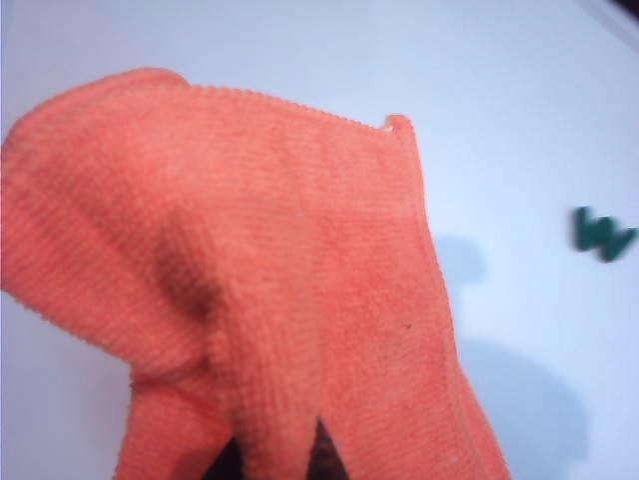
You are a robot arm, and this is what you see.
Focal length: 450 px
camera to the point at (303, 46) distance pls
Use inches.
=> Approximately 12.6 in
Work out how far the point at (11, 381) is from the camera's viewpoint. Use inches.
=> Approximately 10.1 in
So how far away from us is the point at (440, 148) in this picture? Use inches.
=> Approximately 11.2 in
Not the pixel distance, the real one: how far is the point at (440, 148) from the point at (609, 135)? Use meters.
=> Approximately 0.101 m
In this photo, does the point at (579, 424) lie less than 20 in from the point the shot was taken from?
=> Yes
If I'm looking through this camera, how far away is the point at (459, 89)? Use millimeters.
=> Approximately 297 mm
